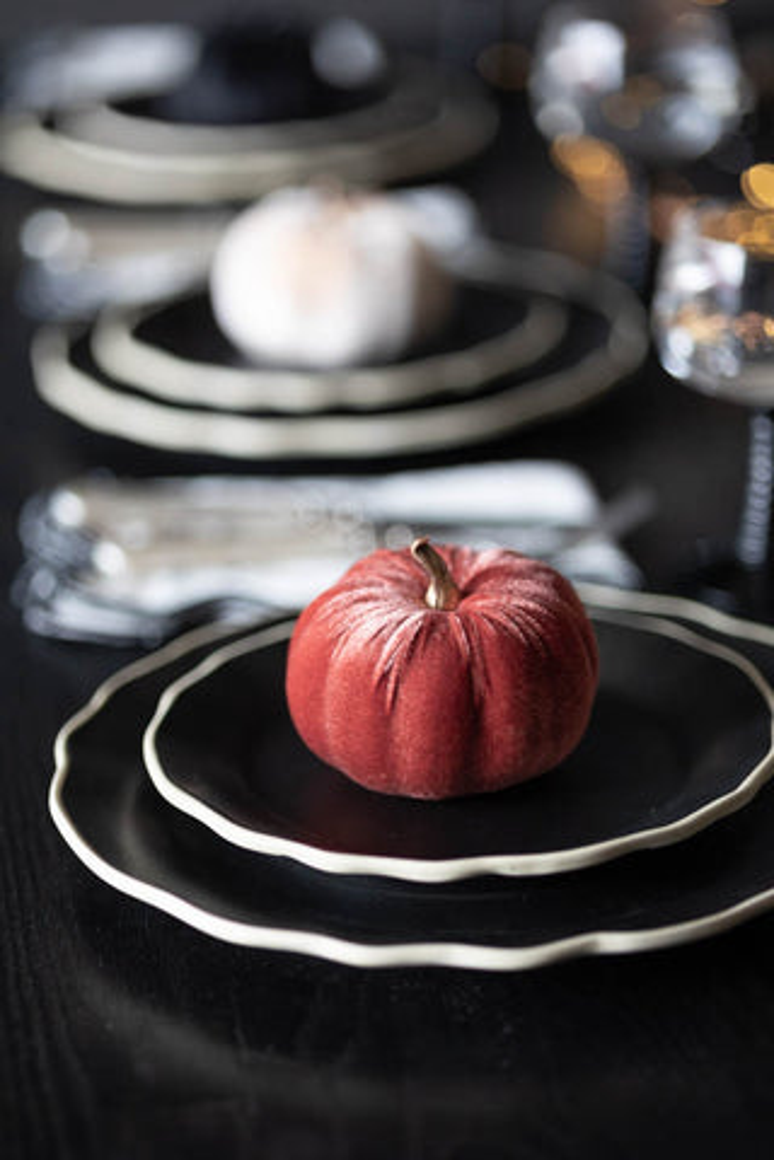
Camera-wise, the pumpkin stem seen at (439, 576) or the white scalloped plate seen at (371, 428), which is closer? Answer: The pumpkin stem
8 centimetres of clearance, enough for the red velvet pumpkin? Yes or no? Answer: No
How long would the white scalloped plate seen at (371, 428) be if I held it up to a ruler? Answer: 27.0 centimetres
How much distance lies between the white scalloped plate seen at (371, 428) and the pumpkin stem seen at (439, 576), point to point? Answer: 28.5 centimetres
